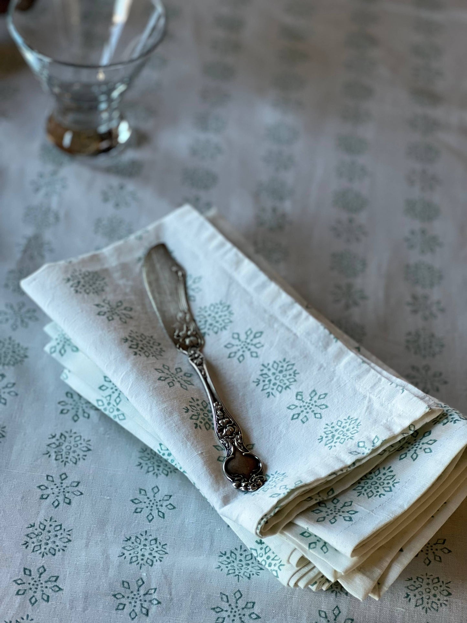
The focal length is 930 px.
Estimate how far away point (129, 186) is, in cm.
70.6
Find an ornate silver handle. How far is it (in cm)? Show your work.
Pixel: (229, 435)
Endpoints: (192, 348), (253, 489)
Apparent span = sqrt((253 - 192)**2 + (489 - 348)**2) = 154 px
Physical span ~ 8.5 cm
Distance from the camera = focal length * physical span / apparent span = 930 * 8.5 / 154 = 51.3 cm
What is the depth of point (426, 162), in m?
0.759
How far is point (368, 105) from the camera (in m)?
0.804
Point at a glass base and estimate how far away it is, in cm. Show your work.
Pixel: (87, 137)
Endpoints: (47, 136), (128, 138)
Apparent span = sqrt((128 - 47)**2 + (138 - 136)**2) = 81 px
Physical span ~ 6.2 cm
Distance from the camera = focal length * physical span / apparent span = 930 * 6.2 / 81 = 71.2 cm
